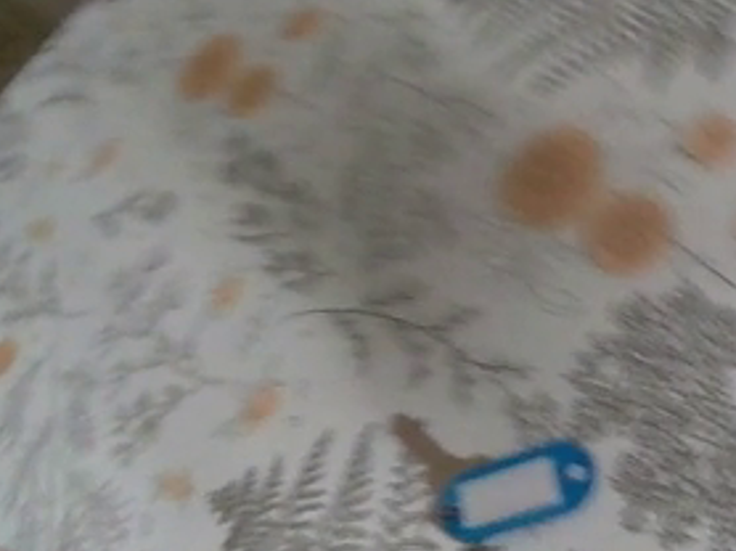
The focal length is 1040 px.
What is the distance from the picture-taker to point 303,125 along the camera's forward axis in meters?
0.442

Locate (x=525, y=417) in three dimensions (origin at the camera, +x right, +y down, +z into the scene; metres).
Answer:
(0.048, 0.043, 0.310)

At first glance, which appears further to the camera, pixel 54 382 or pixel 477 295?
pixel 54 382

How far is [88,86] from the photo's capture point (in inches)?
22.25

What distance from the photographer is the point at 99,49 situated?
1.893 ft

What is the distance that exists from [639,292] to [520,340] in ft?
0.136

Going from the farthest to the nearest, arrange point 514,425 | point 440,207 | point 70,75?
1. point 70,75
2. point 440,207
3. point 514,425

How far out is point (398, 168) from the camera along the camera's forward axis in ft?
1.298

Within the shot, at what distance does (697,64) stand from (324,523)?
19.4 centimetres

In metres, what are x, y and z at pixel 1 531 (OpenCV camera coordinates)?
(-0.144, 0.102, 0.432)

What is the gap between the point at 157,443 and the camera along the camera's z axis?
402mm

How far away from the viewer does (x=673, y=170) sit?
32.0 centimetres

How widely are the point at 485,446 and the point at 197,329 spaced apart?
0.150m

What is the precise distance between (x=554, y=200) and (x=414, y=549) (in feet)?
0.401

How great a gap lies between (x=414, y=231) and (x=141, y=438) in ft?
0.437

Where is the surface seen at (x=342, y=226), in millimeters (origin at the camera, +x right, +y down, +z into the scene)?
(-8, -18, 398)

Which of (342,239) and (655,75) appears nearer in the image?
(655,75)

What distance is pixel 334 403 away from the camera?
0.359 meters

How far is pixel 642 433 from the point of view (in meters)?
0.285

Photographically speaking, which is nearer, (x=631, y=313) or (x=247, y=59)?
(x=631, y=313)

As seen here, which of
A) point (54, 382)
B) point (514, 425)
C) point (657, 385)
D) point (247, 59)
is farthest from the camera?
point (247, 59)

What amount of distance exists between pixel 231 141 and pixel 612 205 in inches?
7.84

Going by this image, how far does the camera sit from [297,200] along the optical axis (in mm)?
421
